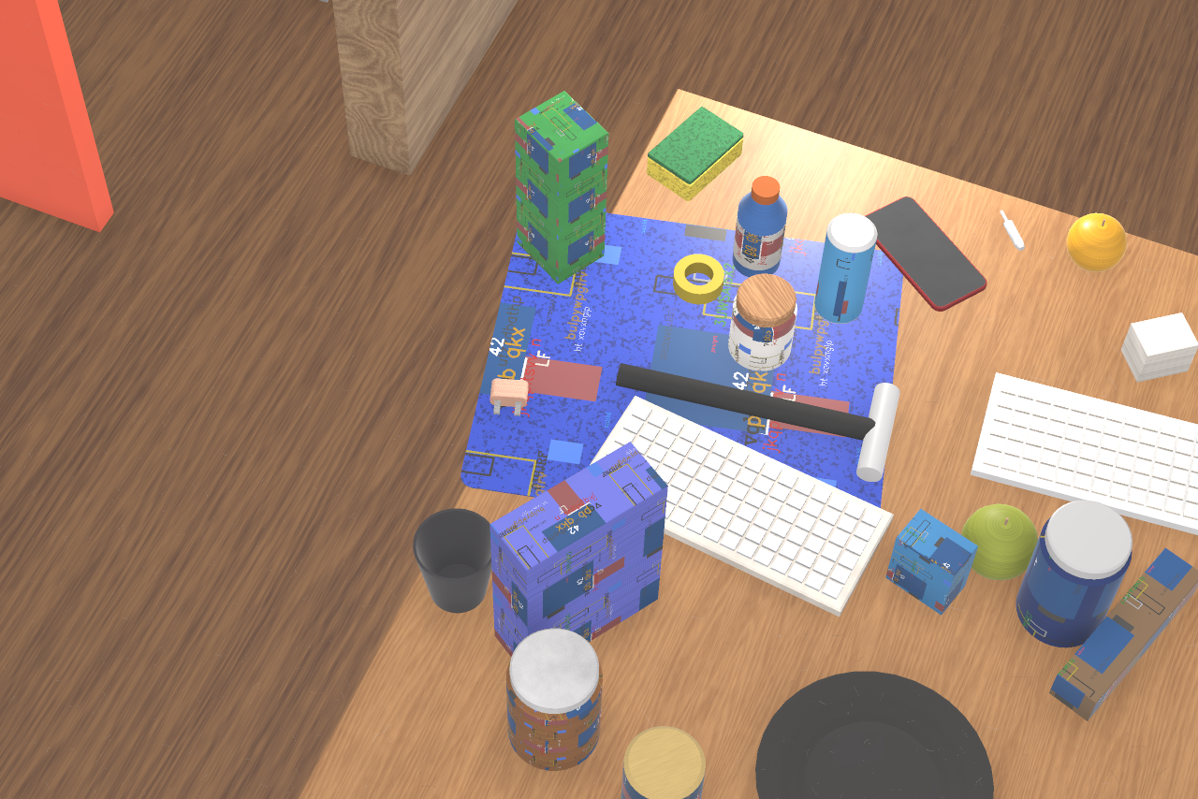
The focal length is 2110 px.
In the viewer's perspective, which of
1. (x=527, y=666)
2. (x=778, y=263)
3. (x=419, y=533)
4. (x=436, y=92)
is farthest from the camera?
(x=436, y=92)

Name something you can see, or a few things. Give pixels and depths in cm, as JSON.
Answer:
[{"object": "jar", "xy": [763, 322], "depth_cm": 220.2}, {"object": "box", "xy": [930, 561], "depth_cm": 205.8}]

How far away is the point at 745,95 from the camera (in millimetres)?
3653

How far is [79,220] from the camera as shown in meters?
3.44

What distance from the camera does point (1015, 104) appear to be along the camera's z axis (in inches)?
143.89

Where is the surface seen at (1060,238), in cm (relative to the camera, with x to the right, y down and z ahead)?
(52.3, -18.3, 239.1)

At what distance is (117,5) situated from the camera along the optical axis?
12.282ft

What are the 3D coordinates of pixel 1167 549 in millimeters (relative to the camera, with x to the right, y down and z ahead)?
(569, 150, 2115)

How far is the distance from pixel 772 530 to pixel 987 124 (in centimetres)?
167.4

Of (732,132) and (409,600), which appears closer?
(409,600)

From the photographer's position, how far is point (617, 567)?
2001mm

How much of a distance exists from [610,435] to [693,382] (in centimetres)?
10.8

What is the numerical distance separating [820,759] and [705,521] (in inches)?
10.85

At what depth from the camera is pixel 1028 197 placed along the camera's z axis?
353.7cm

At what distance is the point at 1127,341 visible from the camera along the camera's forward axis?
2.28m

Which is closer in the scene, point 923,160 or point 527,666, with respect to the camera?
point 527,666

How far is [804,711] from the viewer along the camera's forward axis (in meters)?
2.04

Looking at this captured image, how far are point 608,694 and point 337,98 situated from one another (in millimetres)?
1825
